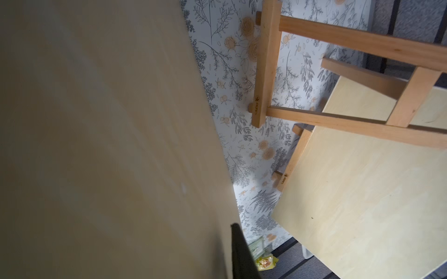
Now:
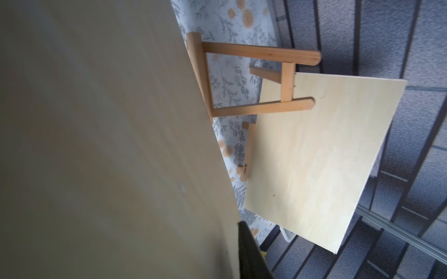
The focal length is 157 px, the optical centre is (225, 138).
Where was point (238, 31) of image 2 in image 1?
[324, 7]
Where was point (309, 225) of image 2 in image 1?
[349, 266]
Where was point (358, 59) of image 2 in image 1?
out of view
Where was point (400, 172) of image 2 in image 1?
out of view
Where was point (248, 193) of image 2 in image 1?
[280, 203]
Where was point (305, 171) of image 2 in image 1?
[365, 206]
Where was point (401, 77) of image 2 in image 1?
out of view
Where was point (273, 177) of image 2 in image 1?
[317, 198]
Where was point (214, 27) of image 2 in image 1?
out of view
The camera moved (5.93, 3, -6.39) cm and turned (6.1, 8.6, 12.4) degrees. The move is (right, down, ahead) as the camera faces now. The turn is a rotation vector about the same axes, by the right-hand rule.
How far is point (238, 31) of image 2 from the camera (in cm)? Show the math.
Match in image 1: (324, 7)
Lens distortion: small, but non-square pixels can throw off triangulation
Depth ~ 43.1 cm
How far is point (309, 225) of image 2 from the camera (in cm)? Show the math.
Match in image 1: (349, 266)
Lens distortion: small, but non-square pixels can throw off triangulation
Depth ~ 46.9 cm
